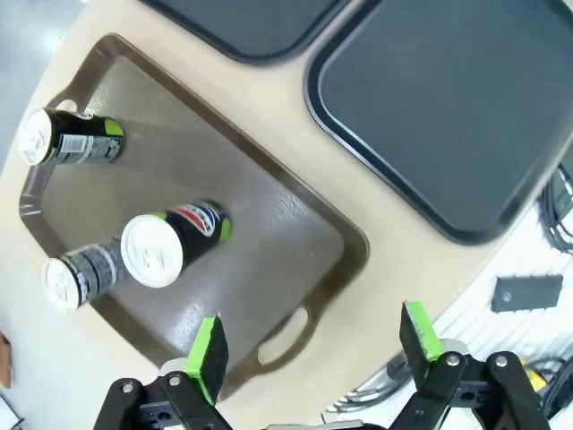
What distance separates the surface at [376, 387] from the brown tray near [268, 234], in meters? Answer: 0.342 m
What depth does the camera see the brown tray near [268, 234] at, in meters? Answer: 0.327 m
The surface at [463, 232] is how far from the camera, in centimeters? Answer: 30.0 cm
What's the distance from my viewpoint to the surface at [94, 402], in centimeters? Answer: 42.7 cm
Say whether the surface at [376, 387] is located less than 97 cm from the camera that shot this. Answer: yes
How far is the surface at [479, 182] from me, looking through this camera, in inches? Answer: 11.4 in
